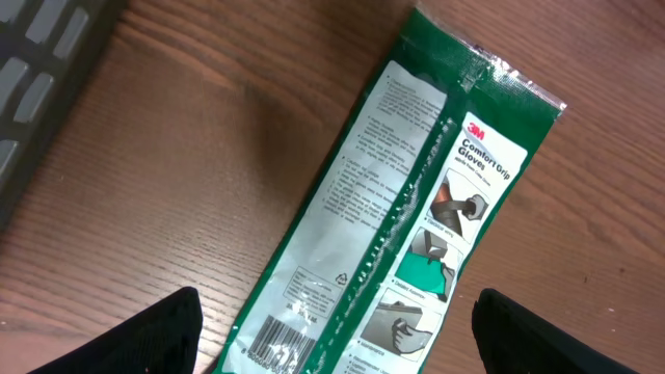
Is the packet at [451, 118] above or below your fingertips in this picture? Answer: above
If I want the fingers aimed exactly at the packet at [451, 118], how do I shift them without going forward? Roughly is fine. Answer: 3 inches to the right, 0 inches up
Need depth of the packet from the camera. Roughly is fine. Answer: 10 inches
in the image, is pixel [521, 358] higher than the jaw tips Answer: no
